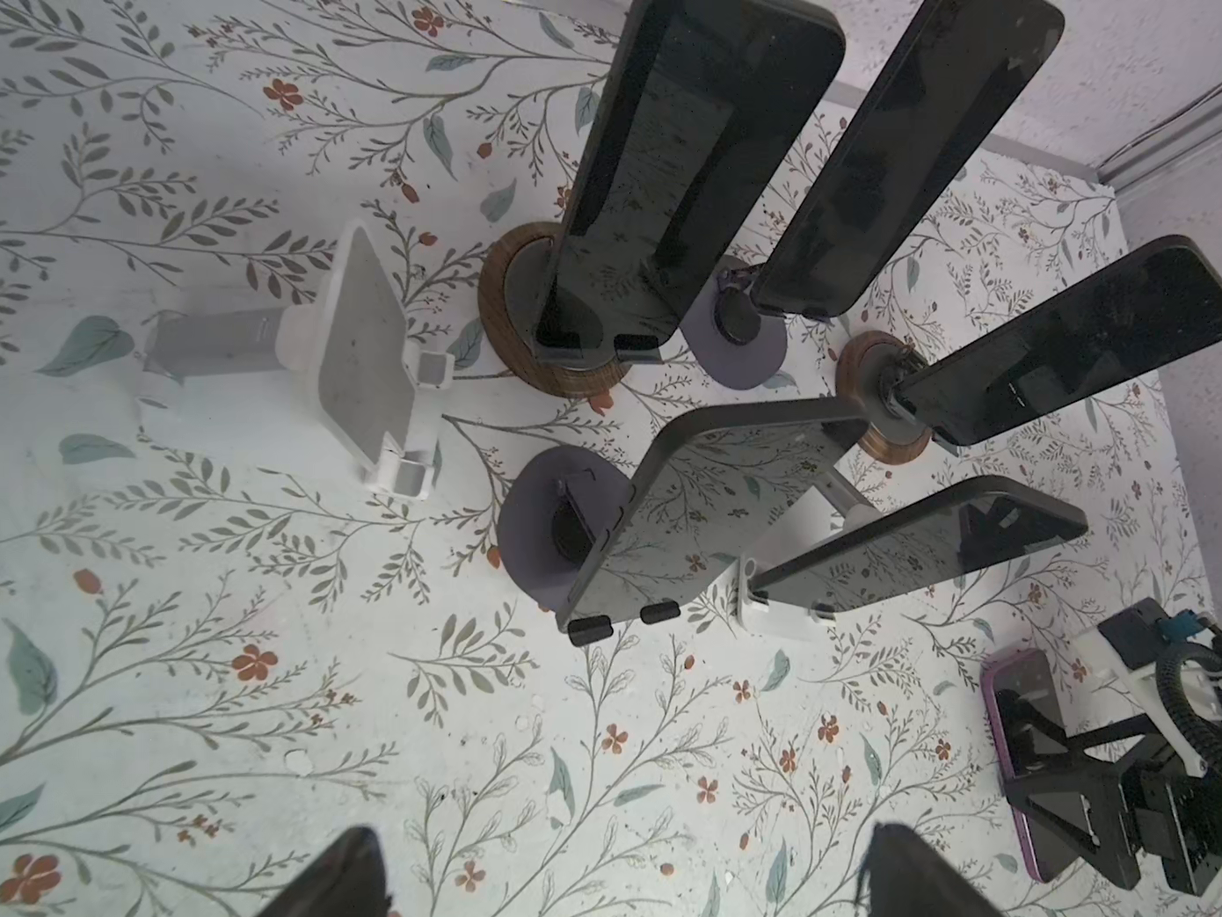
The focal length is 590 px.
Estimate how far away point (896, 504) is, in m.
0.43
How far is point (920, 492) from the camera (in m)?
0.44
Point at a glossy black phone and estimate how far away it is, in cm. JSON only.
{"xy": [985, 521], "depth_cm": 24.0}
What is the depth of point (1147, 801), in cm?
34.4
